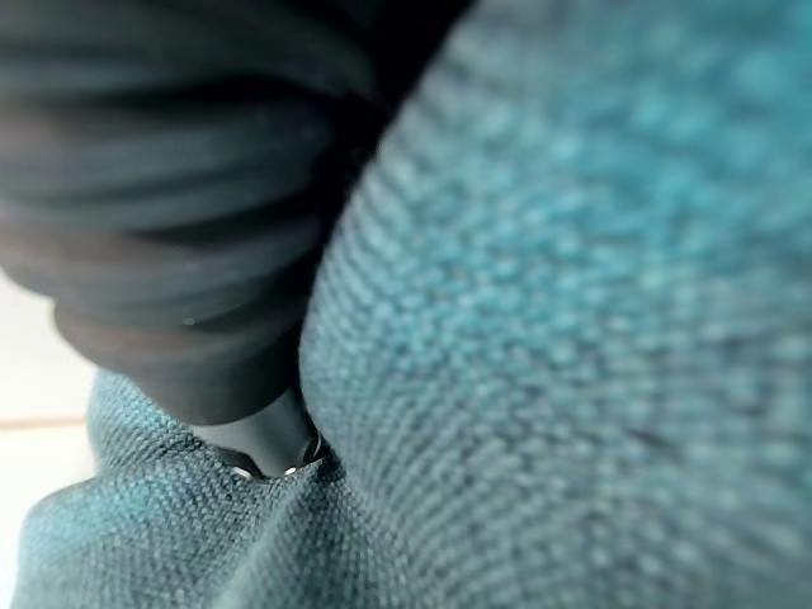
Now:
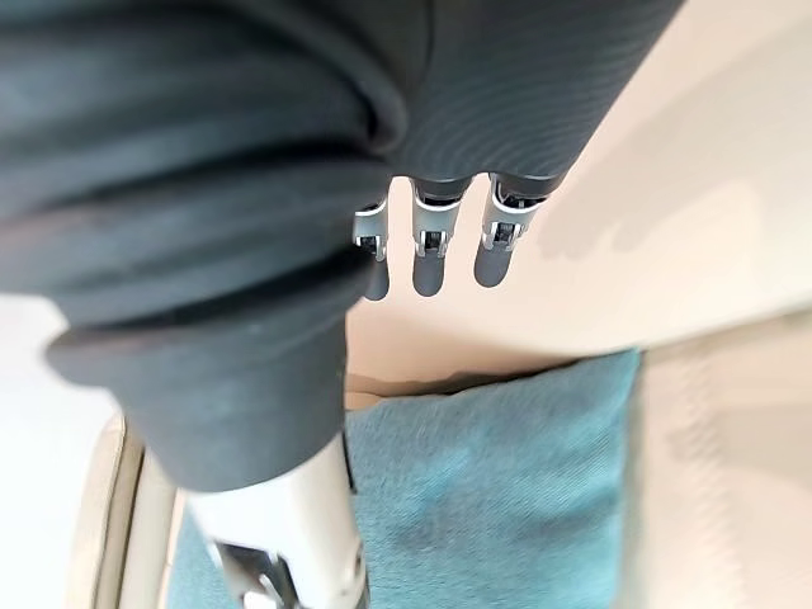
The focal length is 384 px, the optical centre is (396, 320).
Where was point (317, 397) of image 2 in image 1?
on the gripper
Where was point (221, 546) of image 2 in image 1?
on the gripper
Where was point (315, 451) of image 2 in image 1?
on the gripper
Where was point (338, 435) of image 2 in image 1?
on the gripper
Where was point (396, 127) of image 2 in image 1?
on the gripper
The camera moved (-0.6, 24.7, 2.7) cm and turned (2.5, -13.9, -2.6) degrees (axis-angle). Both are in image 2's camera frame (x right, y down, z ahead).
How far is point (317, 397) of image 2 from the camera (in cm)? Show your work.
Same point in image 1: it moves with the camera, so can't triangulate
Depth ≈ 6.9 cm
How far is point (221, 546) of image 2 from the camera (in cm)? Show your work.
Same point in image 1: it moves with the camera, so can't triangulate
Depth ≈ 7.6 cm
